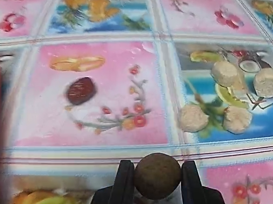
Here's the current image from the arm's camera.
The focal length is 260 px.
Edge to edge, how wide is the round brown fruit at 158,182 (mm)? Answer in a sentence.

In reality, the round brown fruit at 158,182 is 23 mm wide.

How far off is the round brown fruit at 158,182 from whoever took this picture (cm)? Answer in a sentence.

From where the picture was taken, the round brown fruit at 158,182 is about 12.1 cm away.

